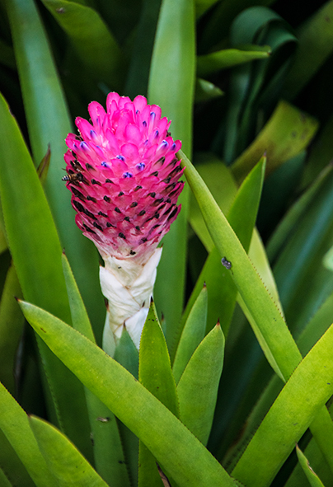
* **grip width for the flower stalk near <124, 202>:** 7.9 cm
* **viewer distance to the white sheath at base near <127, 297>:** 52.1 cm
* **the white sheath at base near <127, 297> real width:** 4.1 cm
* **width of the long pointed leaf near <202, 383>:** 3.1 cm
